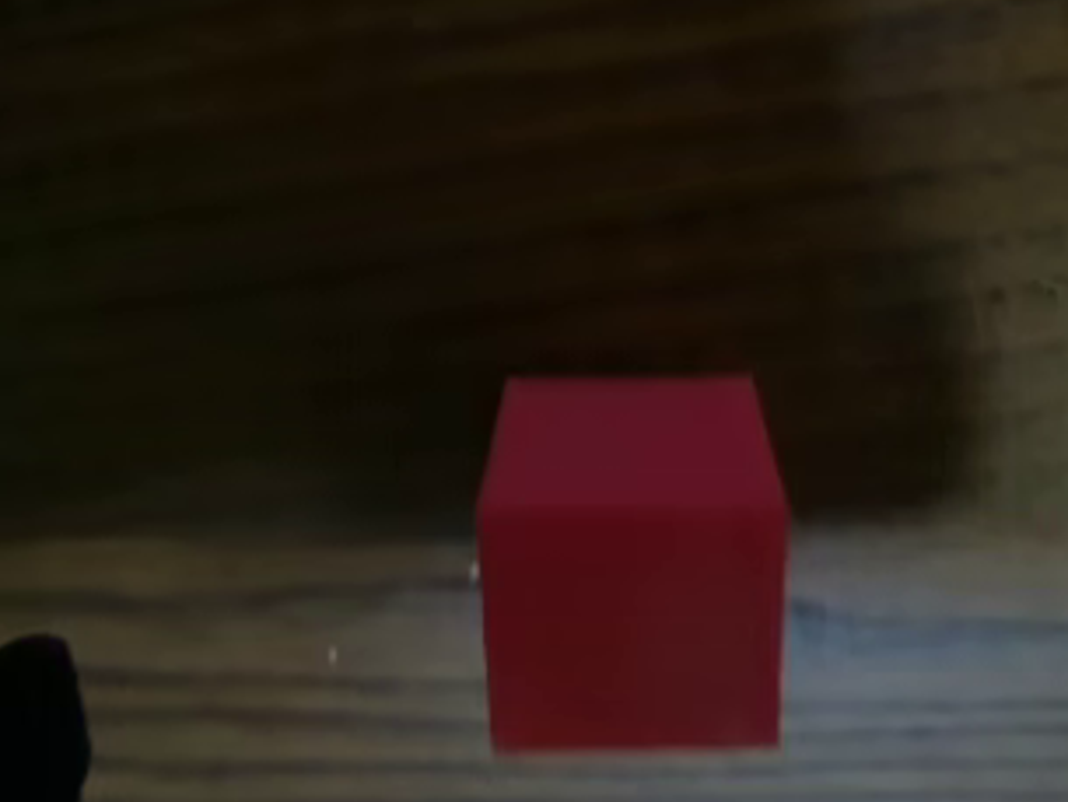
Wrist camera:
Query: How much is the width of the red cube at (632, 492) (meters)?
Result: 0.025
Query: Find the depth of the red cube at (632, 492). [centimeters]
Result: 9.6
